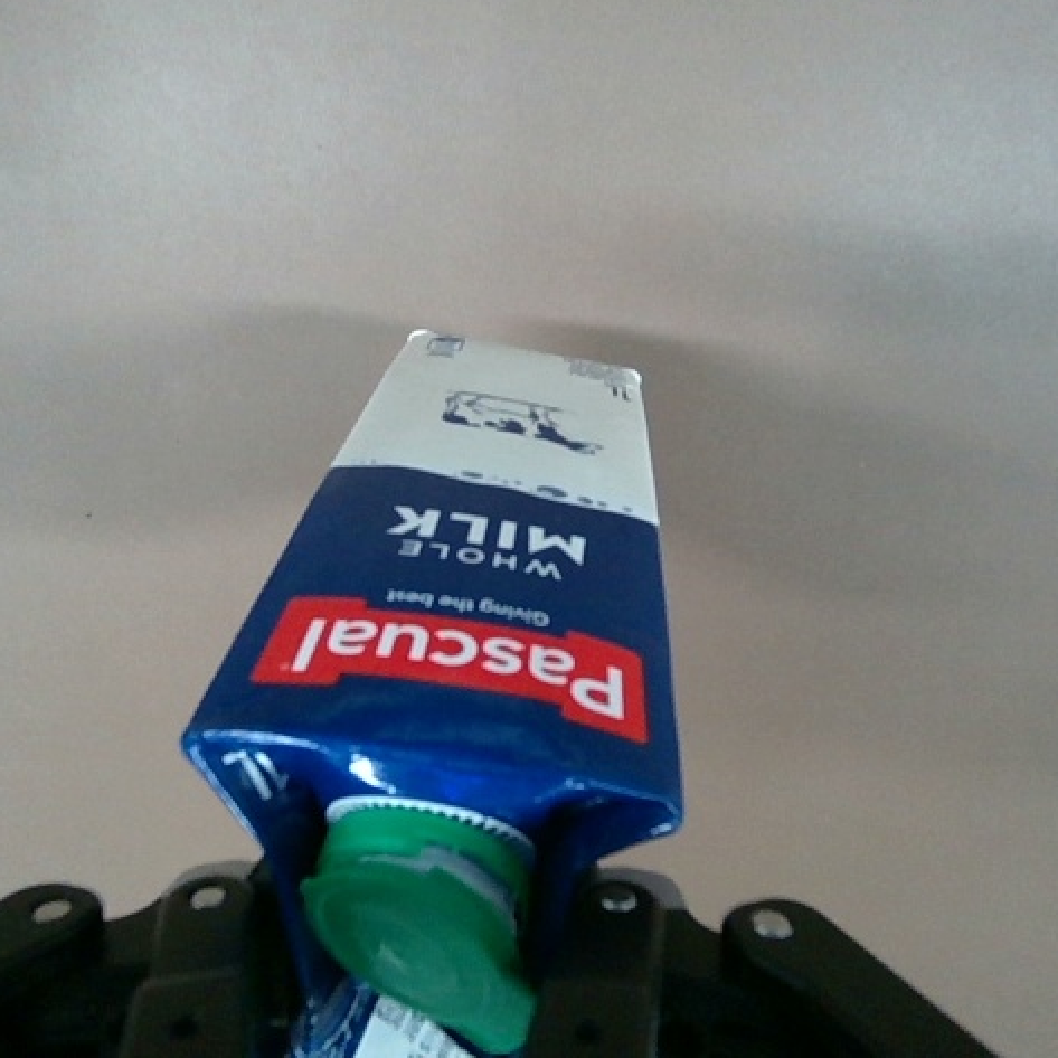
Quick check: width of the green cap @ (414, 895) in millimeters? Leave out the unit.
29
